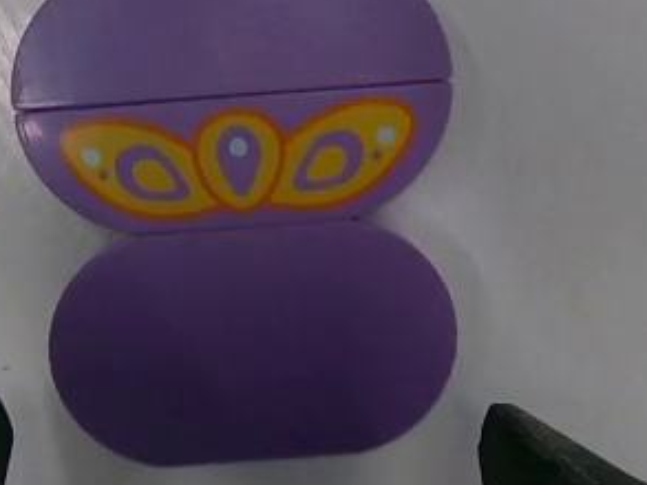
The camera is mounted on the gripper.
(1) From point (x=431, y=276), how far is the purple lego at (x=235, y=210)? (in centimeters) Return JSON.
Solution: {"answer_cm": 3.1}
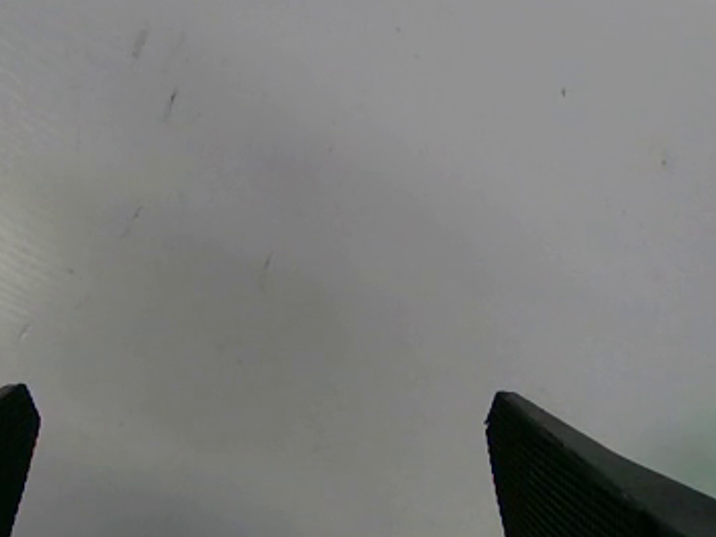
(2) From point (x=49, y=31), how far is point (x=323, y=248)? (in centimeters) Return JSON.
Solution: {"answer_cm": 15.6}
